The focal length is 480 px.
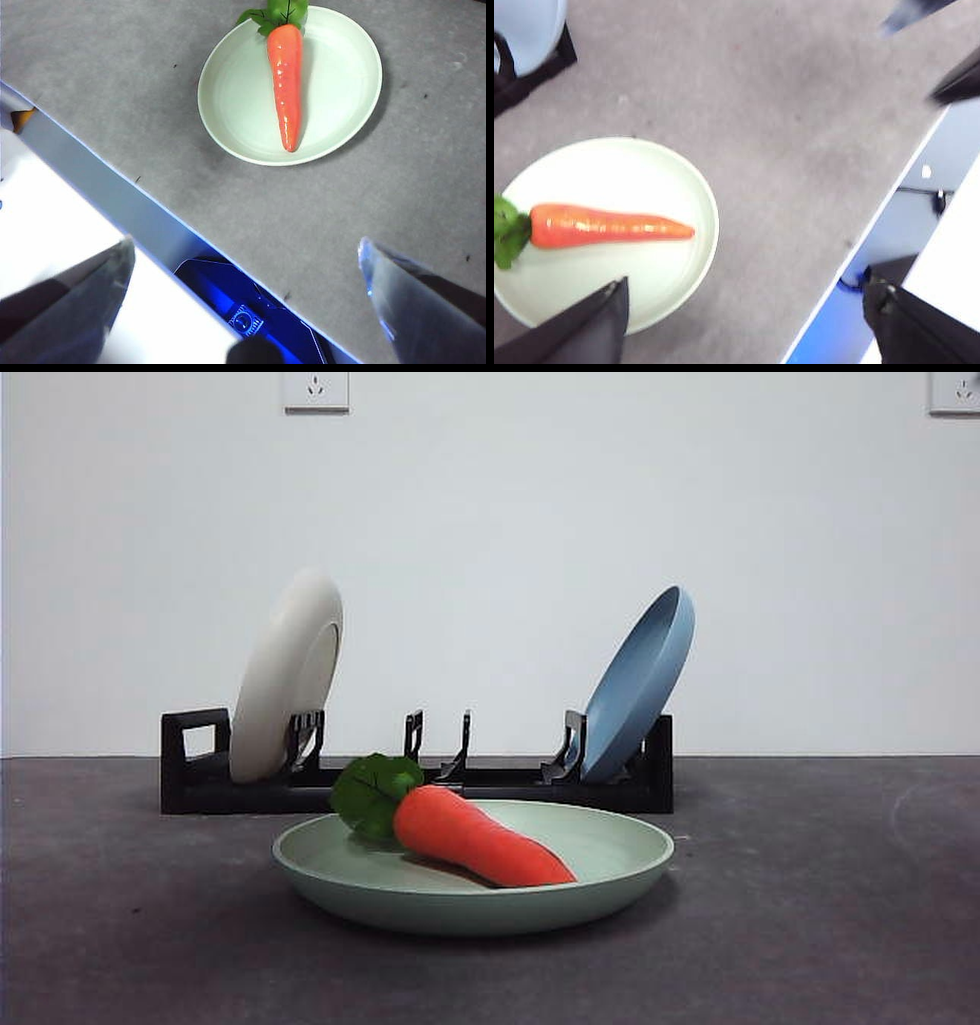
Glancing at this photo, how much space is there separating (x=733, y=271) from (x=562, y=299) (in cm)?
14.9

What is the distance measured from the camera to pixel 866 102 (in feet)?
1.821

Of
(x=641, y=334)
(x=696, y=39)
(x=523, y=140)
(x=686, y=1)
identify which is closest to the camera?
(x=641, y=334)

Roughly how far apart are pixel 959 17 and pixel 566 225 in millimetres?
566

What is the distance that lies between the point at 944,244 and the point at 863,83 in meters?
0.222

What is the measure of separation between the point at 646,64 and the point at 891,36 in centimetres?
31.2

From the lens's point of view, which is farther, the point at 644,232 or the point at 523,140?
the point at 523,140

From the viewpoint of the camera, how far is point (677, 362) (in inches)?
15.30

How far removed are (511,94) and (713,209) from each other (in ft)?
0.850

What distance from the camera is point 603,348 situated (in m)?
0.111

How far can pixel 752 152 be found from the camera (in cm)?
50.9

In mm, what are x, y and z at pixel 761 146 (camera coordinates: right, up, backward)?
(27, 37, -514)

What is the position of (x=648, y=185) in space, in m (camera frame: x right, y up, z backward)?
(-0.087, -0.003, -0.473)

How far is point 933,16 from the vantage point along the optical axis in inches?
25.42

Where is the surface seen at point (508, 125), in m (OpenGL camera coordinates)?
(-0.241, 0.059, -0.517)

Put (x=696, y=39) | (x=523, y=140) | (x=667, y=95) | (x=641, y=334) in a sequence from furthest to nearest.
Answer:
(x=696, y=39) → (x=667, y=95) → (x=523, y=140) → (x=641, y=334)

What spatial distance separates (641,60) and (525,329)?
12.84 inches

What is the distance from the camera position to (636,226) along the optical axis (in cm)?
43.0

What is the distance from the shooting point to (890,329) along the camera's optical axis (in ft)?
0.372

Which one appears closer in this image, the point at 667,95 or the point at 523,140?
the point at 523,140

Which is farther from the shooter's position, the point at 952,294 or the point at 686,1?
the point at 686,1

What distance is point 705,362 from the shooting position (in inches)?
15.32

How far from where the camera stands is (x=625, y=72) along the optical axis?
566 mm
